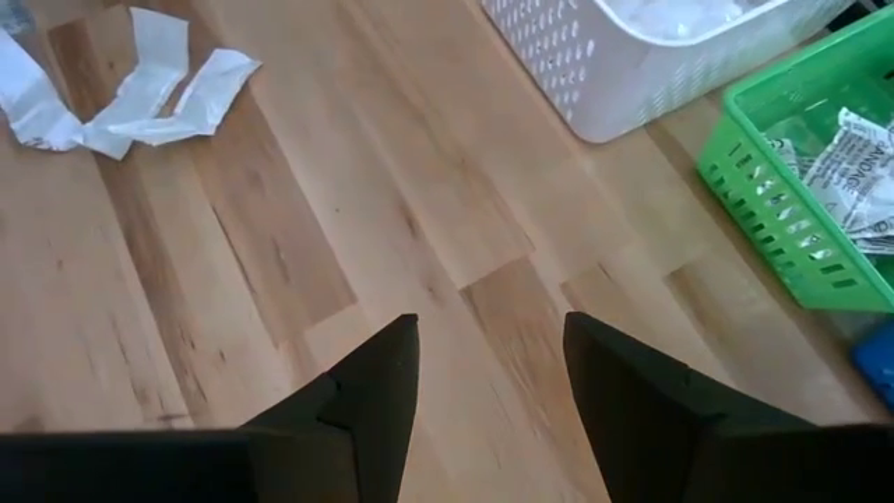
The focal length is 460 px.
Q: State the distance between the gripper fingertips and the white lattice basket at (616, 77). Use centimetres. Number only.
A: 13.0
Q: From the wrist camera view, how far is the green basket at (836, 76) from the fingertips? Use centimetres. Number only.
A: 24.8
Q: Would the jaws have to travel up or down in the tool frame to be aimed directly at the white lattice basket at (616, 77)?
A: up
